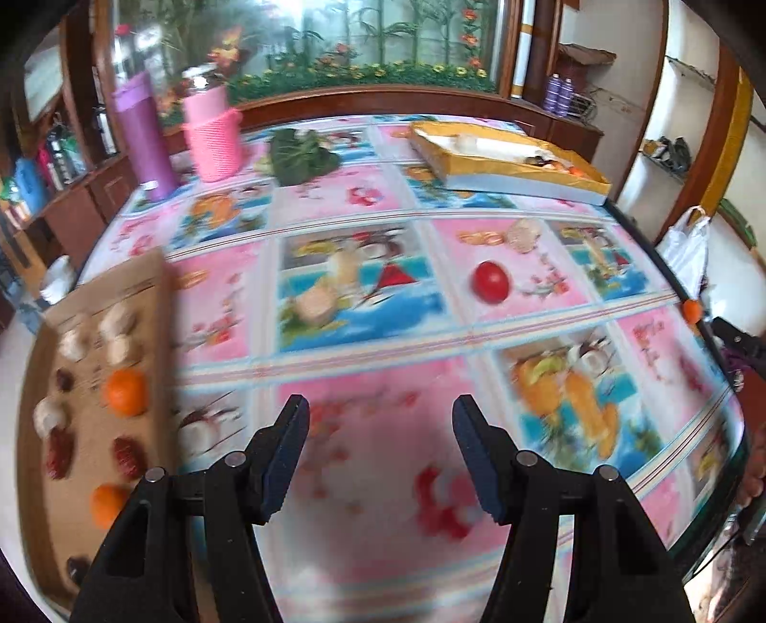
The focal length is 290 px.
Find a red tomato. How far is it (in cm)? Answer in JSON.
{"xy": [490, 281], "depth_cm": 20.5}
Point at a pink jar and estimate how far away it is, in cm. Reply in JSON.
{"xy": [211, 132], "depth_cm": 29.4}
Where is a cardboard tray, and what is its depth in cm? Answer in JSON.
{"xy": [144, 297], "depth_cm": 21.6}
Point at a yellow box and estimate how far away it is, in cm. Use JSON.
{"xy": [508, 163], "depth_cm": 28.9}
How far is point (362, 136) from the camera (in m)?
0.430
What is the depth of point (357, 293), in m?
0.225
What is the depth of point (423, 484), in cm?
14.3
